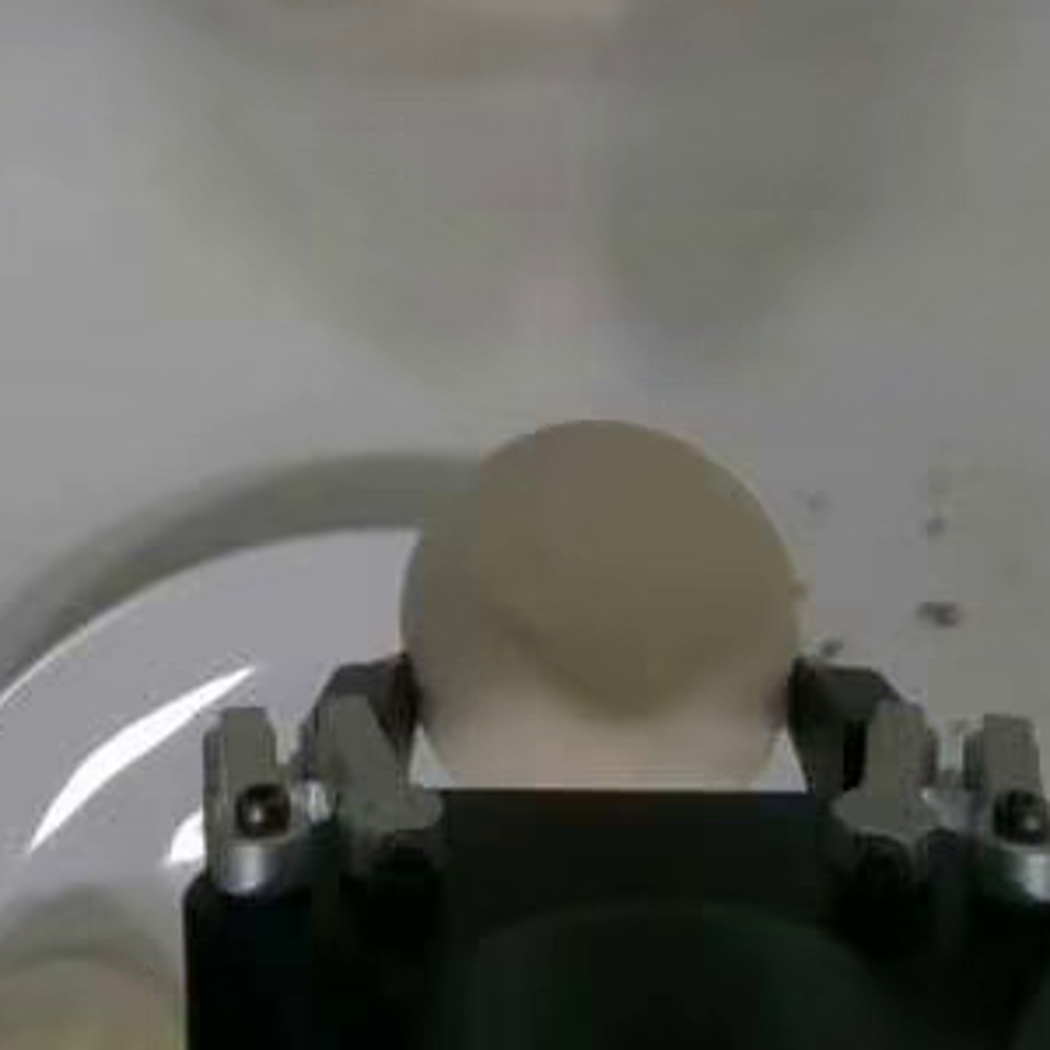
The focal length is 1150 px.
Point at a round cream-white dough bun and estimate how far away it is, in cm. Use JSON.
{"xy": [600, 596], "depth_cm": 21.9}
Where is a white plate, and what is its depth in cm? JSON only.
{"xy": [40, 845], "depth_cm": 33.8}
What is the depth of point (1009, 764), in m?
0.164
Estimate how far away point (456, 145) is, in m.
0.392
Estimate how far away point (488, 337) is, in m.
0.387
